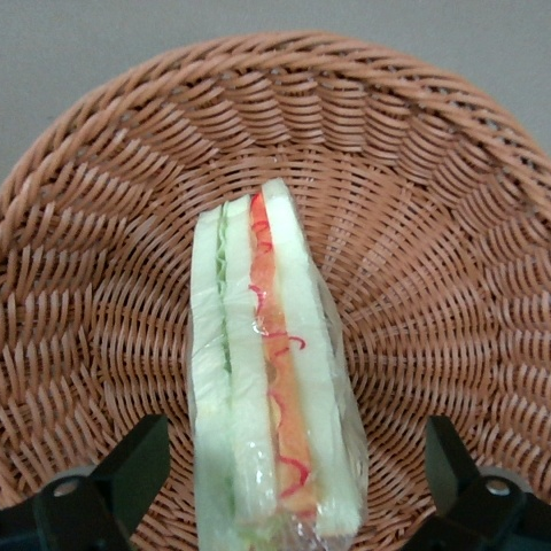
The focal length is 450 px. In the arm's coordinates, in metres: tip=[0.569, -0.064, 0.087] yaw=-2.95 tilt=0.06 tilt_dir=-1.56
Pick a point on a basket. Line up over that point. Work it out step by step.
Basket: at (459, 255)
Where the gripper would land: (300, 424)
Error right in the image ~ 0.080 m
Error up in the image ~ 0.057 m
Image right, in the arm's axes = (cos(yaw), sin(yaw)) = (cos(-2.95), sin(-2.95)) = (-0.982, -0.190)
Image up, in the arm's axes = (-sin(yaw), cos(yaw)) = (0.190, -0.982)
Move = error right * image right + error up * image up = 0.080 * (-0.982, -0.190) + 0.057 * (0.190, -0.982) = (-0.068, -0.071) m
Target = tip + move = (0.569, -0.064) + (-0.068, -0.071) = (0.501, -0.135) m
Distance to move = sqrt((-0.068)**2 + (-0.071)**2) = 0.098 m
Lined up to begin with (within 0.02 m)? 0.098 >= 0.02, so no
